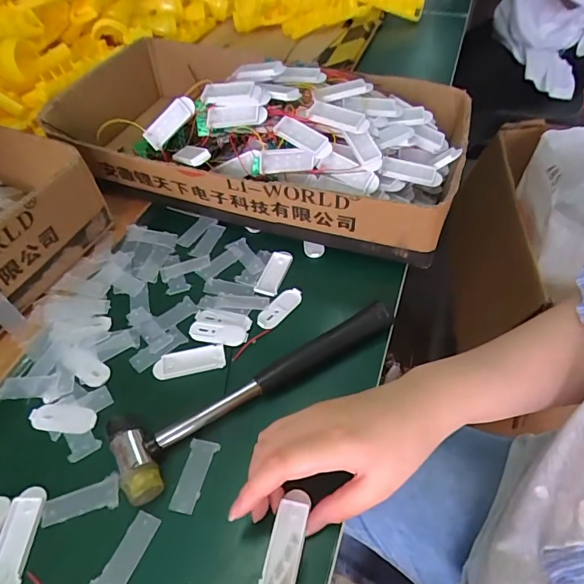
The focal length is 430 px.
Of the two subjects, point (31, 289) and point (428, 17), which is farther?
point (428, 17)

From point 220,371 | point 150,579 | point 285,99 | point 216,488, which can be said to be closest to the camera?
point 150,579

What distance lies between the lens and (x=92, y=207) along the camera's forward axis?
410mm

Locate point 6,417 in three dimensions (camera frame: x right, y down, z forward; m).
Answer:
(-0.215, 0.095, 0.325)

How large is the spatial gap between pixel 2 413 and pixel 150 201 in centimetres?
24.8

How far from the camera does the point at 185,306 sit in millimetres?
391

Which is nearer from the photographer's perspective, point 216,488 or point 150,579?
point 150,579

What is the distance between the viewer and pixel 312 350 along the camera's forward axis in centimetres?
34.4

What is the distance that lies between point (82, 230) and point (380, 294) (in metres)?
0.29

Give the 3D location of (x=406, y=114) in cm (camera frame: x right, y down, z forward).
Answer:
(10.9, -16.9, 41.1)

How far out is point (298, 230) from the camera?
0.42 meters

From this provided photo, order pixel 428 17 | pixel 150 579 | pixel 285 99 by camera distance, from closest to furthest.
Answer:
1. pixel 150 579
2. pixel 285 99
3. pixel 428 17

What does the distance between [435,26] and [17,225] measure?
79.3 cm

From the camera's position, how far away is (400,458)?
260mm

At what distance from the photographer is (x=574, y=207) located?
3.191 ft

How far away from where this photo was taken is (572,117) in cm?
111.6

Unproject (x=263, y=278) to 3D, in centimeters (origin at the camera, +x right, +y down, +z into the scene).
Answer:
(-2.7, -1.3, 40.7)

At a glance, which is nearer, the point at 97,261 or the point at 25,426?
the point at 25,426

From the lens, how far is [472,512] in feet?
1.43

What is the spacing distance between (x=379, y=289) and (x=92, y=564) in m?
0.31

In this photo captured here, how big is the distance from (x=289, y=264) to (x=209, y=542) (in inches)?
9.56

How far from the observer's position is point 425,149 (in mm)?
427

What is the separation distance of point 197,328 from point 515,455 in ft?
1.15
